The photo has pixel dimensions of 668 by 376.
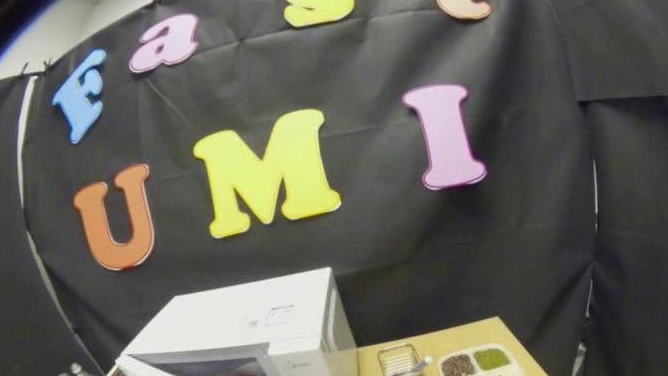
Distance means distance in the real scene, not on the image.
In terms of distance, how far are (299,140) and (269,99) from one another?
0.520 feet

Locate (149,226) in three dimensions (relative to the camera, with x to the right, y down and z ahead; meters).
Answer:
(-0.553, 0.088, 0.827)

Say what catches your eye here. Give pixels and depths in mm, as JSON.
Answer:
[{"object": "microwave", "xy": [258, 338], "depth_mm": 450}]

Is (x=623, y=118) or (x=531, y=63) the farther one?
(x=531, y=63)

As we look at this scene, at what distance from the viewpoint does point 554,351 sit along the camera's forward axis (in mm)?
762

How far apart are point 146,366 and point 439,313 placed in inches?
30.40

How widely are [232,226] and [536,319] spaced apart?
97.2 cm

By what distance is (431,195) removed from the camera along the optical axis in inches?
31.00

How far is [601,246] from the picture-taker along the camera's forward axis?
2.266 ft

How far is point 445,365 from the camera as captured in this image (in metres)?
0.548

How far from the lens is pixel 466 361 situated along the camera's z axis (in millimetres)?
540

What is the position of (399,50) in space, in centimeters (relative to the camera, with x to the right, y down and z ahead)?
(14.9, -43.4, 78.2)

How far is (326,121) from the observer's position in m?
0.816

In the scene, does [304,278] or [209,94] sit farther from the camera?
[209,94]

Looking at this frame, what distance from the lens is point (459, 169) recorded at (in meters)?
0.775

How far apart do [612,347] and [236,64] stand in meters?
1.526

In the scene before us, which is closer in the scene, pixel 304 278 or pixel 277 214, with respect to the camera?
pixel 304 278

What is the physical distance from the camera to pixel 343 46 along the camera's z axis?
80.0 centimetres
